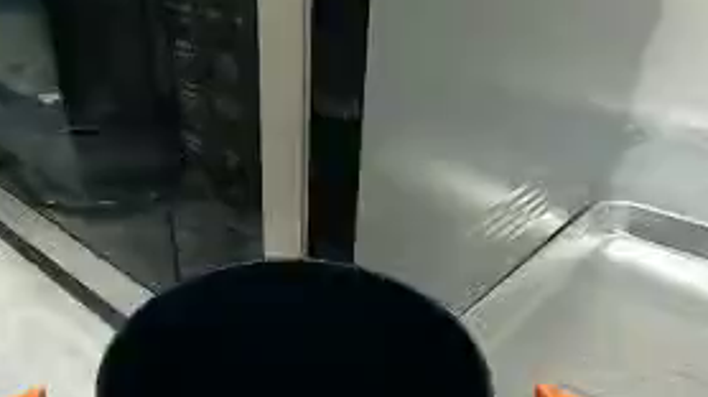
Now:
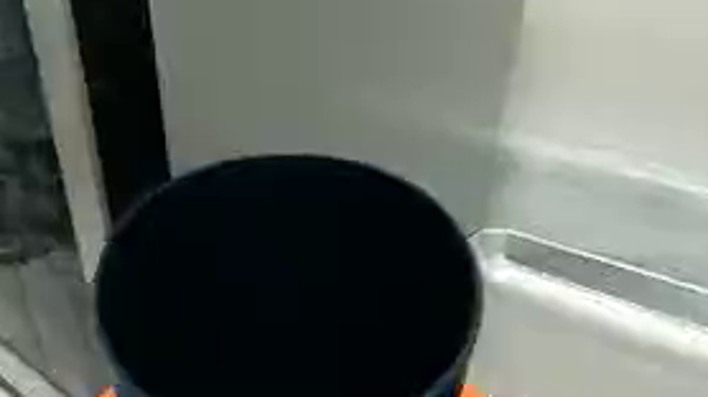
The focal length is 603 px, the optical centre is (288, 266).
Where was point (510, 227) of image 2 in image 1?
[635, 200]
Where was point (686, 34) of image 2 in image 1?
out of view
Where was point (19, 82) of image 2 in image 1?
out of view
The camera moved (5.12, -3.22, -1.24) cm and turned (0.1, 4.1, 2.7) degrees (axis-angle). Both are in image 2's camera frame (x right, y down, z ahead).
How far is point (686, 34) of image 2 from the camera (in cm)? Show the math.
Same point in image 1: out of view, so can't triangulate
Depth by eye ≈ 42.9 cm
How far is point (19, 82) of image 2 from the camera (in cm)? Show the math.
Same point in image 1: out of view, so can't triangulate
Depth by eye ≈ 20.2 cm
